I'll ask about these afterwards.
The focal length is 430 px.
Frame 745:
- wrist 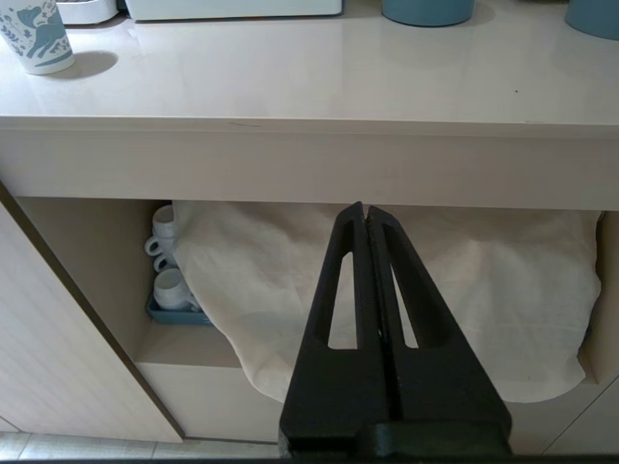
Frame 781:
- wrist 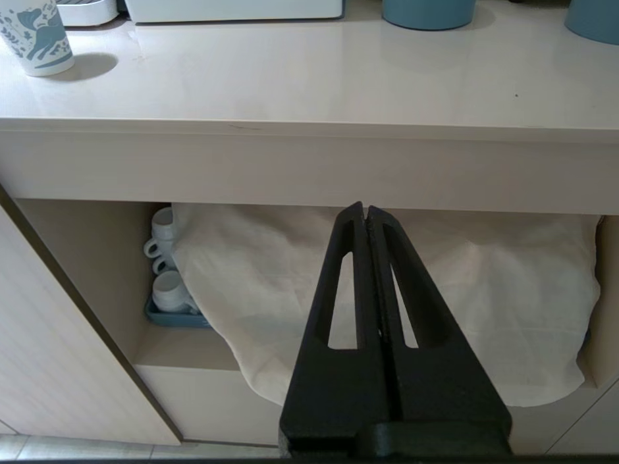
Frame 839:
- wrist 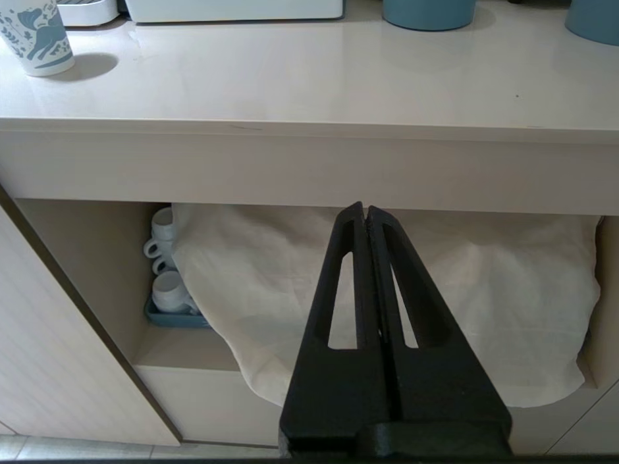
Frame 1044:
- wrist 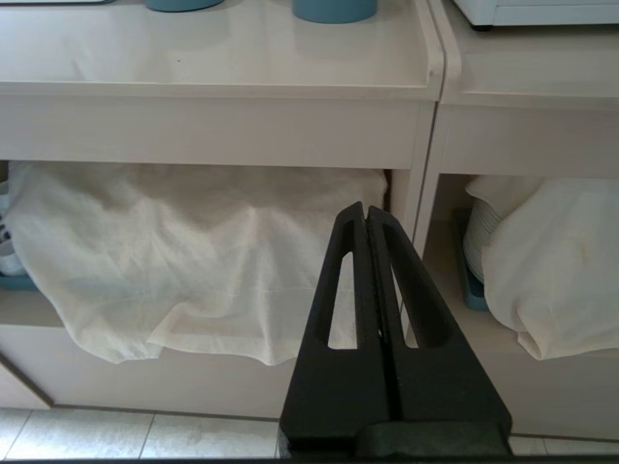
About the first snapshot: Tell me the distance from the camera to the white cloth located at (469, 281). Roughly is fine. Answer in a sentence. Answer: The white cloth located at (469, 281) appears at a camera distance of 65cm.
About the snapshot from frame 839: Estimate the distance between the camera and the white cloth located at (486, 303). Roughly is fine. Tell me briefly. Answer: The depth of the white cloth located at (486, 303) is 66cm.
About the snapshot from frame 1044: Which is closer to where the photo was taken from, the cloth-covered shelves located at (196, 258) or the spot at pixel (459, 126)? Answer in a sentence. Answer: When the cloth-covered shelves located at (196, 258) and the spot at pixel (459, 126) are compared by distance to the camera, the closer is the spot at pixel (459, 126).
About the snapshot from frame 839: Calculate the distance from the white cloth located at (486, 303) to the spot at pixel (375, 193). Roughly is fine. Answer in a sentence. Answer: A straight line from the white cloth located at (486, 303) to the spot at pixel (375, 193) would be 34cm long.
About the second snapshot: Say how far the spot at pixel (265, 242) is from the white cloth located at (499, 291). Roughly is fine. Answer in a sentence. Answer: Taking depth into account, the spot at pixel (265, 242) and the white cloth located at (499, 291) are 38cm apart.
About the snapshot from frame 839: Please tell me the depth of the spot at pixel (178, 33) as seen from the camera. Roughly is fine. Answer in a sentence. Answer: The estimated depth of the spot at pixel (178, 33) from the camera is 55cm.
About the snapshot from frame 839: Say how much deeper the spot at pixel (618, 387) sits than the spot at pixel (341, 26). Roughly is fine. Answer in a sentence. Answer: The range offset of the spot at pixel (618, 387) beyond the spot at pixel (341, 26) is 12cm.
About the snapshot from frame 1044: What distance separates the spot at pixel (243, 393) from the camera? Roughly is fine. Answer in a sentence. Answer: The spot at pixel (243, 393) lies at roughly 96cm from the camera.
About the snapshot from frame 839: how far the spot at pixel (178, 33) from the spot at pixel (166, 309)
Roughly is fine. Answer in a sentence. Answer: The straight-line distance between the spot at pixel (178, 33) and the spot at pixel (166, 309) is 47cm.
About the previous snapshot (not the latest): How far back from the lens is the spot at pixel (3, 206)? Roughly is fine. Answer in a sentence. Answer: The spot at pixel (3, 206) appears at a camera distance of 50cm.
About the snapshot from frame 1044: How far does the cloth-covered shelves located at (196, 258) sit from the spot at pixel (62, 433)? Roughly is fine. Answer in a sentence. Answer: The spot at pixel (62, 433) and the cloth-covered shelves located at (196, 258) sit about 68cm from each other.
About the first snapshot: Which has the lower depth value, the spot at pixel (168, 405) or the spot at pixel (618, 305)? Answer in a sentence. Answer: Comparing the spot at pixel (168, 405) and the spot at pixel (618, 305), the smaller distance from the camera belongs to the spot at pixel (618, 305).
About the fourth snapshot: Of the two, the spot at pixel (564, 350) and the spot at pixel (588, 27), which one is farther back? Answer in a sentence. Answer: Comparing the spot at pixel (588, 27) and the spot at pixel (564, 350), the more distant object is the spot at pixel (564, 350).
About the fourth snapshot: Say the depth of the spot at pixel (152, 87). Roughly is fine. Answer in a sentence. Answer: From the look of it, the spot at pixel (152, 87) is 45cm from the camera.
